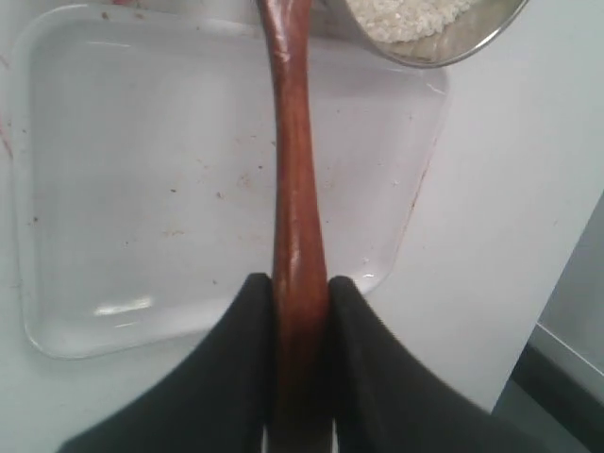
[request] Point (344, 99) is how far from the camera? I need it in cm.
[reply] Roughly 28.5 cm from the viewpoint.
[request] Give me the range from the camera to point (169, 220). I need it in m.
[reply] 0.258 m from the camera.
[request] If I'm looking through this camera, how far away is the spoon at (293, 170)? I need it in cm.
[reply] Estimated at 10.5 cm.
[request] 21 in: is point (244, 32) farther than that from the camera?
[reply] No
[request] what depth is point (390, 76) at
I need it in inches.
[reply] That's 11.6 in.
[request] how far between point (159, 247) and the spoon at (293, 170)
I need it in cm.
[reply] roughly 17.8 cm
